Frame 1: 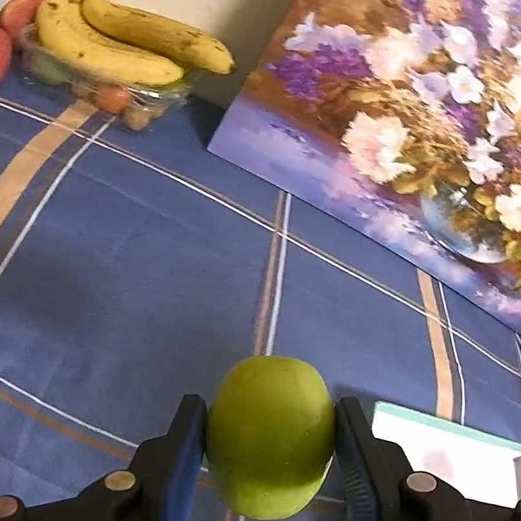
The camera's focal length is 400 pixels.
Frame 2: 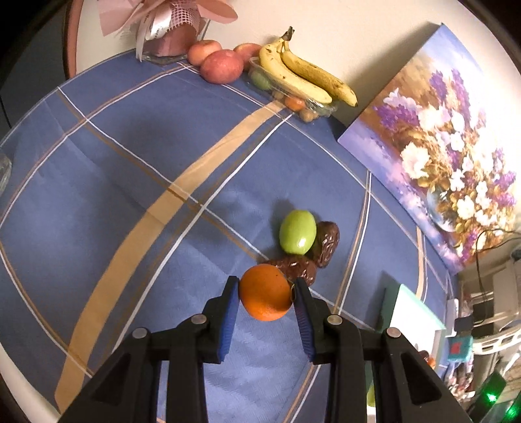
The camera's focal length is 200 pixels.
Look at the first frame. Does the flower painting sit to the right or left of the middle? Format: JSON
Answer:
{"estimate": "right"}
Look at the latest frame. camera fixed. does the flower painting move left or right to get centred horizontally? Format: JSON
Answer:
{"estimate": "left"}
